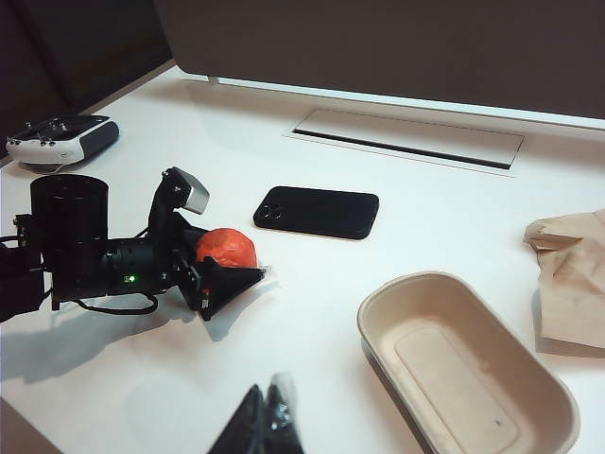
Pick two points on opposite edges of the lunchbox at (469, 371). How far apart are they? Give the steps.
Actual size ≈ 11.8 cm
Edges: (410, 430), (510, 332)
Size in the image = √((510 - 410)² + (430 - 332)²) = 140 px
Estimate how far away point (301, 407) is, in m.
0.393
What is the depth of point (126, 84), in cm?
294.7
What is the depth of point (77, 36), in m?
2.589
